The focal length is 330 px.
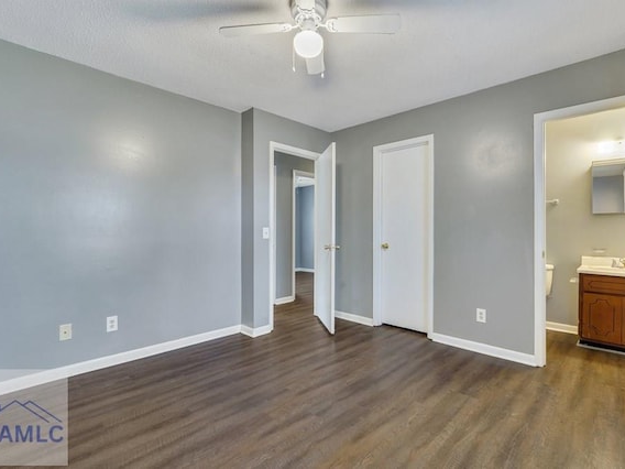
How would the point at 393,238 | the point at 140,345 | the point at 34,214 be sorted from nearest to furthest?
the point at 34,214, the point at 140,345, the point at 393,238

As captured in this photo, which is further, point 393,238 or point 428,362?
point 393,238

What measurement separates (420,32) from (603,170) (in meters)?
2.76

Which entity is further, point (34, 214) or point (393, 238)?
point (393, 238)

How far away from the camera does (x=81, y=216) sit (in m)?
2.67

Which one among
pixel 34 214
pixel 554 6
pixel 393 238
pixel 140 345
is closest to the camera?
pixel 554 6

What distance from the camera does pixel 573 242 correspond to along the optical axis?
361cm

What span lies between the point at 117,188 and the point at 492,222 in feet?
10.9

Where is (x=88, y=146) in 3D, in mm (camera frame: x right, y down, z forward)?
(-1788, -699, 2702)

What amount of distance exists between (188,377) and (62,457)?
96 cm

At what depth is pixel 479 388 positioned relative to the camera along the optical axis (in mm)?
2368

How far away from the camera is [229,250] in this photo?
11.9 ft

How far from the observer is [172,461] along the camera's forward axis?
1642 mm

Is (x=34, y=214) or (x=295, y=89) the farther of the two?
(x=295, y=89)

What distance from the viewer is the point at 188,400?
7.37 feet

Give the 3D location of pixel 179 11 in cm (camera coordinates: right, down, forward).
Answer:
(-79, -133, 200)

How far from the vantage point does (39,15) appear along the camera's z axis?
6.77ft

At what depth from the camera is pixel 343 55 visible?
2.46 metres

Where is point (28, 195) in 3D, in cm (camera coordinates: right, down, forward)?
(-204, -28, 244)

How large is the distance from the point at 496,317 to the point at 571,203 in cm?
178

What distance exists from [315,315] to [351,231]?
123cm

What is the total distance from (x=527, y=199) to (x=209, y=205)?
9.75 feet

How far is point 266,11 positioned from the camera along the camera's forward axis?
2011 millimetres
